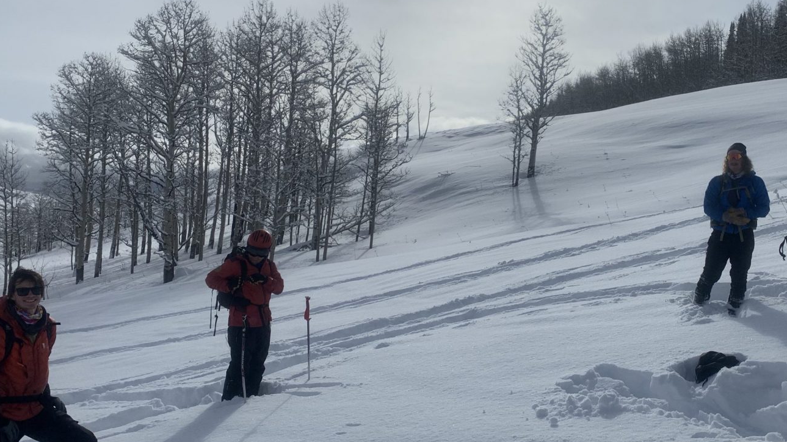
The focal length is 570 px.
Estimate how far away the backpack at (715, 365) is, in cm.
469.9
